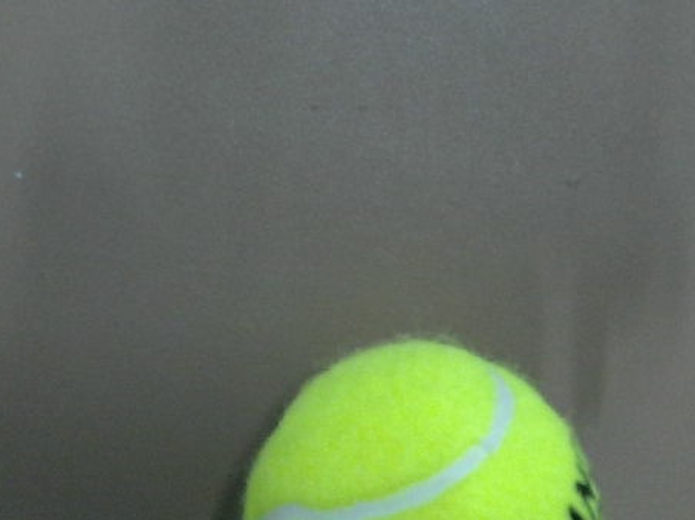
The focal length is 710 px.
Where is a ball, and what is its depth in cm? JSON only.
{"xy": [415, 433], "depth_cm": 11.7}
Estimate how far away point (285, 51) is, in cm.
16.9
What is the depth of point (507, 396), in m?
0.128
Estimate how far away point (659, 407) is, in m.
0.178
